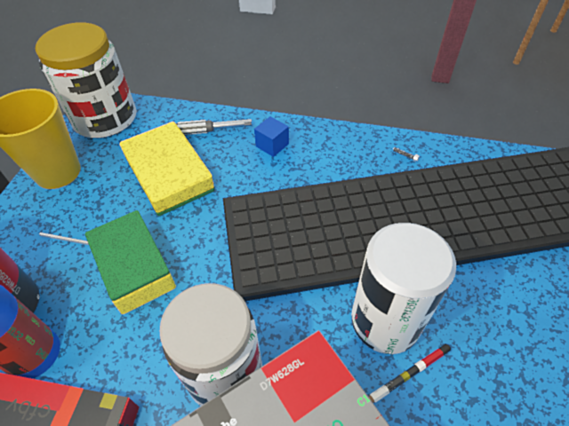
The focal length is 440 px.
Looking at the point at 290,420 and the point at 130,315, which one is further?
the point at 130,315

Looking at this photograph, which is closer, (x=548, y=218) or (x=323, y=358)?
(x=323, y=358)

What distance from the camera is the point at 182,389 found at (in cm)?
39.0

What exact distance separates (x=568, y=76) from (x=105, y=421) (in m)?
2.305

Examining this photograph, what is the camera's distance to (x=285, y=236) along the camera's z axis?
0.467 m

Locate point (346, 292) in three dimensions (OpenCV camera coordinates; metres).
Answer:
(0.063, 0.081, 0.445)

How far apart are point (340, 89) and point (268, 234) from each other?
5.301 ft

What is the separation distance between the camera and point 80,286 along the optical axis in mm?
455

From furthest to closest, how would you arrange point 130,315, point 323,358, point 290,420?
point 130,315, point 323,358, point 290,420

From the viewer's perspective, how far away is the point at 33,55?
7.092 feet

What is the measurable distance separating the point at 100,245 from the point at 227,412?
236 millimetres

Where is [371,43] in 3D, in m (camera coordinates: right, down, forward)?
(0.430, -0.844, 2.174)

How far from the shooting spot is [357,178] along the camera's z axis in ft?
1.703

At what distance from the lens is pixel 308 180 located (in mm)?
538

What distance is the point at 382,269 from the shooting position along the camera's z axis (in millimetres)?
321

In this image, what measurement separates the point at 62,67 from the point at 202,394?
39.7 cm

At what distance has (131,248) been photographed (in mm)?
439

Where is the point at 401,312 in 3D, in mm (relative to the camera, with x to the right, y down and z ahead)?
(89, 76, 333)

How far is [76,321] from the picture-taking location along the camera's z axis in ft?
1.414

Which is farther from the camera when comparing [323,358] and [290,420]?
[323,358]

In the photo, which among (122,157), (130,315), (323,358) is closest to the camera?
(323,358)

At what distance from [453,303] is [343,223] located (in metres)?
0.137

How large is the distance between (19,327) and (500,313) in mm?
431
